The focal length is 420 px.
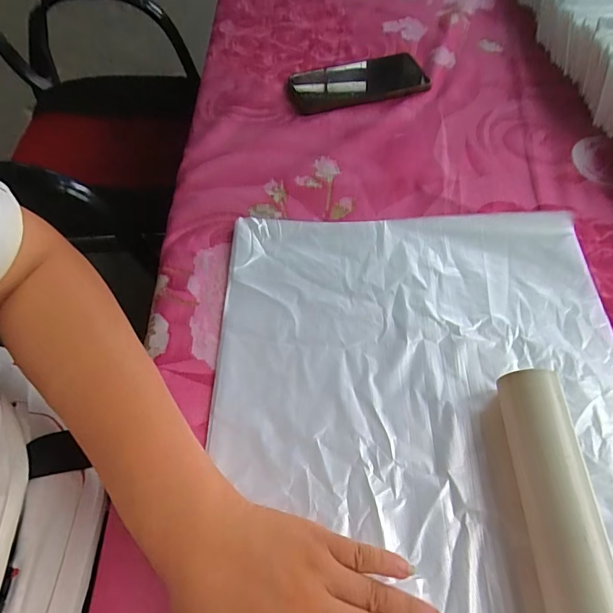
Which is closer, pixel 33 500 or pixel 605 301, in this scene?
pixel 33 500

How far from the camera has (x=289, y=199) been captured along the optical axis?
16.13 inches

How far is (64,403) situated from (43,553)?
9.3 centimetres

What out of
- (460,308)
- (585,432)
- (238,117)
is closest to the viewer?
(585,432)

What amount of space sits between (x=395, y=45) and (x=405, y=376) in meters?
0.479

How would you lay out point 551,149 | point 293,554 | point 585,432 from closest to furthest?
point 293,554
point 585,432
point 551,149

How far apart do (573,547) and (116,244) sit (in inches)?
26.45

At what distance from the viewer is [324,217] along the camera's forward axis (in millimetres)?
404

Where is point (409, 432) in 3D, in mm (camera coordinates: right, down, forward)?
(73, 89, 294)

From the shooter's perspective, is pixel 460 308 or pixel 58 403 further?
pixel 460 308

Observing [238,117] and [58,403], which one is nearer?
[58,403]

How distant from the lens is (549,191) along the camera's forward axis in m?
0.412

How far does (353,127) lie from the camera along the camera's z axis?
1.519 feet

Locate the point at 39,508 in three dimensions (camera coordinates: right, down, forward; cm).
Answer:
(-16.6, 12.6, 25.9)

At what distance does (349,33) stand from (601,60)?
293mm

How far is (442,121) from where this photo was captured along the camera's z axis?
0.475 meters

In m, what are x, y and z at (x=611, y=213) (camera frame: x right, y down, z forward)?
(0.286, -0.087, 0.391)

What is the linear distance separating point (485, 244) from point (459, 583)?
0.860 ft

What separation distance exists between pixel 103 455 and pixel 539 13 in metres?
0.681

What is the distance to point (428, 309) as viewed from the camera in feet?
1.125

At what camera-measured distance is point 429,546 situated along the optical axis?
0.258 m

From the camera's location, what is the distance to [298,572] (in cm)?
21.7

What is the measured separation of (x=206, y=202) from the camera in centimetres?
41.8
